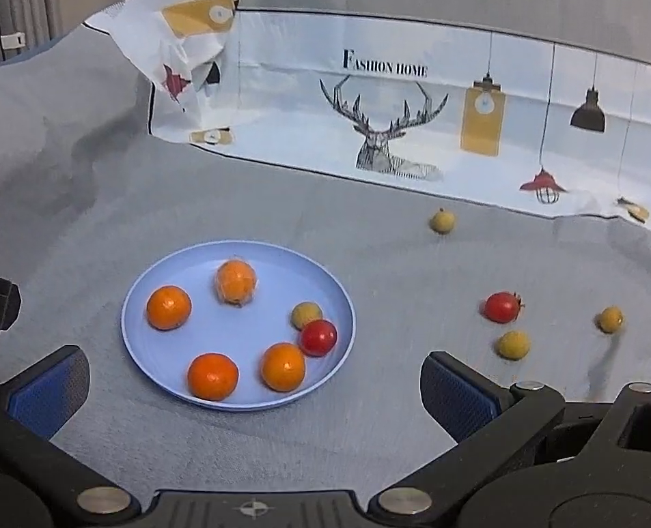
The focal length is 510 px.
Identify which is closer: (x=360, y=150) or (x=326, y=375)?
(x=326, y=375)

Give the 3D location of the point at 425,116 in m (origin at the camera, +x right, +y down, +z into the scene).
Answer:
(0.152, -0.215, 0.730)

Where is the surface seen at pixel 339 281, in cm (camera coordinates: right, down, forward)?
(1.3, 1.7, 50.2)

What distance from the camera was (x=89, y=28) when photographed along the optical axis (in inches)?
22.23

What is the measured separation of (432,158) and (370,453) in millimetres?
469

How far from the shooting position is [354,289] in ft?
1.62

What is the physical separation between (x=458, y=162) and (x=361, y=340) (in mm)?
372

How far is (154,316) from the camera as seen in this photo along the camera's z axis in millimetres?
408

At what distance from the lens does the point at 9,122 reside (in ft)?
1.35

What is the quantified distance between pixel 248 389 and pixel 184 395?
5.2cm

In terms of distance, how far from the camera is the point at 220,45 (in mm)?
715

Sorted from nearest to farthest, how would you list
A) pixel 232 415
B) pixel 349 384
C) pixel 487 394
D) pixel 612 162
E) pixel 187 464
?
pixel 487 394, pixel 187 464, pixel 232 415, pixel 349 384, pixel 612 162

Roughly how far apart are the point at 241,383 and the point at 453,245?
29.3 centimetres

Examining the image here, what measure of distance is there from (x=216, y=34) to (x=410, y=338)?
53.5cm

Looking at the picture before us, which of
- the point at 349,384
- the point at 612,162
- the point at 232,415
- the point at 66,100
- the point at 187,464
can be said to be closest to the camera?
the point at 187,464

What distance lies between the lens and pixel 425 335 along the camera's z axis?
1.489 ft

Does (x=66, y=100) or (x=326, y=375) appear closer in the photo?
(x=326, y=375)

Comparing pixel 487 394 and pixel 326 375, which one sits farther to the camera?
pixel 326 375

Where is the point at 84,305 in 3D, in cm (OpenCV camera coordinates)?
(-22.0, 4.0, 43.3)

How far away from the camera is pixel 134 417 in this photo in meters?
0.35

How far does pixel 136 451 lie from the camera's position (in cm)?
33.0

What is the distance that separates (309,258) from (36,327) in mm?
277

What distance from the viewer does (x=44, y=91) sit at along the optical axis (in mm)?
462
